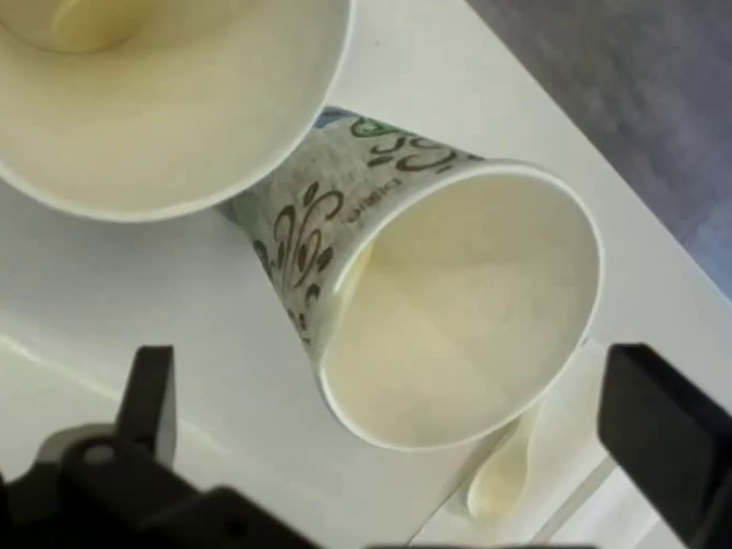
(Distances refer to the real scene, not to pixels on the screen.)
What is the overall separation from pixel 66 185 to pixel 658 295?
0.344 metres

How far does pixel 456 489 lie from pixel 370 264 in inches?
7.34

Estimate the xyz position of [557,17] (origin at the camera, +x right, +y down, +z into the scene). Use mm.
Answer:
(307, -422, 1371)

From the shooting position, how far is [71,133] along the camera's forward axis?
18.5 cm

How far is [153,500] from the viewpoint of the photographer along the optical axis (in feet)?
0.324

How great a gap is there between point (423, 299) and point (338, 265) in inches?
3.62

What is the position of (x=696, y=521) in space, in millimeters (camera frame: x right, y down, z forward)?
(52, 40, 138)

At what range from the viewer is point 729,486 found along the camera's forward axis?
107 millimetres

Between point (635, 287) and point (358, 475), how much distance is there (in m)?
0.166

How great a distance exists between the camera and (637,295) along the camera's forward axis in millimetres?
425

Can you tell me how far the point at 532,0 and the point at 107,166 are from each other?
1271 millimetres

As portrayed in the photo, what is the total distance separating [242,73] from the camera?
189 millimetres

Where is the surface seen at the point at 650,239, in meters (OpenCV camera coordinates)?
(0.135, -0.017, 0.412)

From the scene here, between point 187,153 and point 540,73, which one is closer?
point 187,153

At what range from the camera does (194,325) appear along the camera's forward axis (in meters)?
0.316

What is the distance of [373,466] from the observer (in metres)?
0.397

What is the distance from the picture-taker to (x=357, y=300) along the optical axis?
0.926ft

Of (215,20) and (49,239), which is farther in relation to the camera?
(49,239)

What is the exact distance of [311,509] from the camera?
0.392m

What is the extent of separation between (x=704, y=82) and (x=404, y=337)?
4.887 ft

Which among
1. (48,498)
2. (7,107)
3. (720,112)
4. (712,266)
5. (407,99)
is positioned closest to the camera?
(48,498)

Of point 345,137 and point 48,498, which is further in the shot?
point 345,137

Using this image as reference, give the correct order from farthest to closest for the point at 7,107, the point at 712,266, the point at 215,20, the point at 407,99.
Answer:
the point at 712,266, the point at 407,99, the point at 215,20, the point at 7,107
